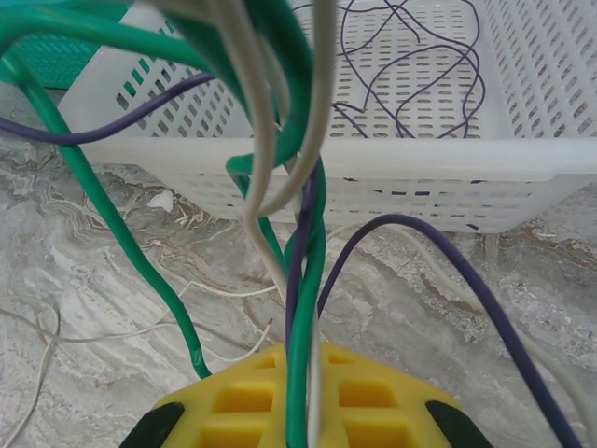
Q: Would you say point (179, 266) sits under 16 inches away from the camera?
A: Yes.
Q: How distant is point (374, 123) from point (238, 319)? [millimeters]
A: I get 171 millimeters.
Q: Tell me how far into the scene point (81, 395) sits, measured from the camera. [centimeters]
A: 20 centimeters or so.
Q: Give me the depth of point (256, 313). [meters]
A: That's 0.21 meters.
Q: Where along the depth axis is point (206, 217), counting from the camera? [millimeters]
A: It's 255 millimeters away.
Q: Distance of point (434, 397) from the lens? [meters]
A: It's roughly 0.06 meters from the lens.
